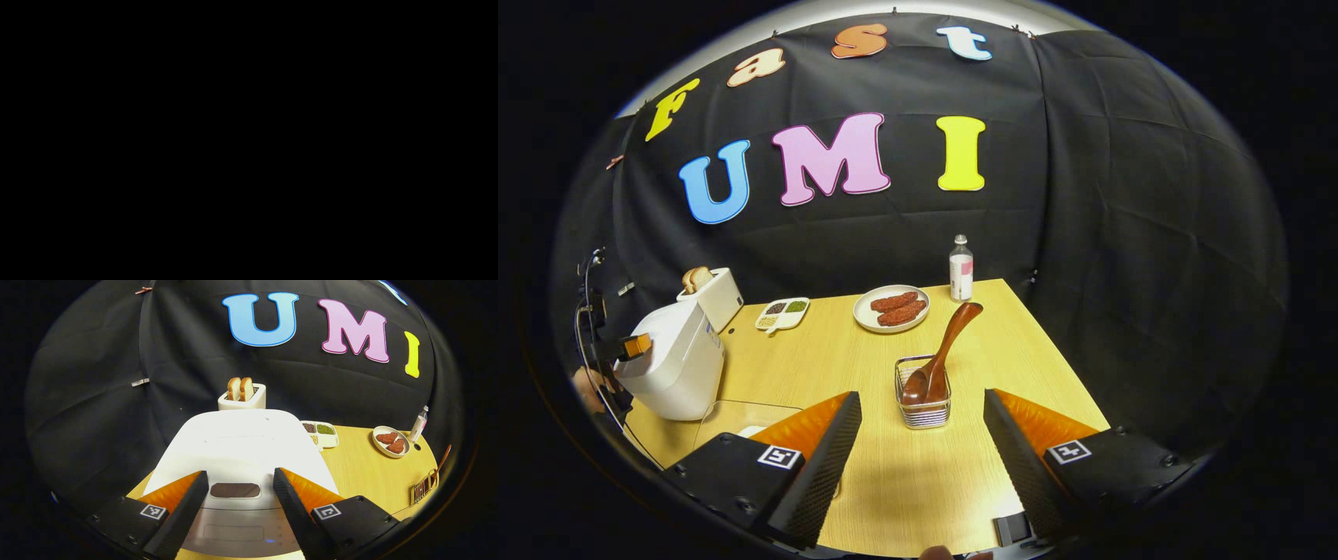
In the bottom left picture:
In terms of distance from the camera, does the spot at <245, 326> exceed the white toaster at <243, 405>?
yep
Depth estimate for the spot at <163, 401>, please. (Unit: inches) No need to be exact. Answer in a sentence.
The range from the camera to the spot at <163, 401> is 29 inches.
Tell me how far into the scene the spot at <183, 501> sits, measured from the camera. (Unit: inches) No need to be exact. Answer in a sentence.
The camera sees the spot at <183, 501> at a depth of 3 inches.
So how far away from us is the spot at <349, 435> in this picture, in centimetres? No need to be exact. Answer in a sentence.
The spot at <349, 435> lies at roughly 50 centimetres from the camera.
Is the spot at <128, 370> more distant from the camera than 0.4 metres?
yep
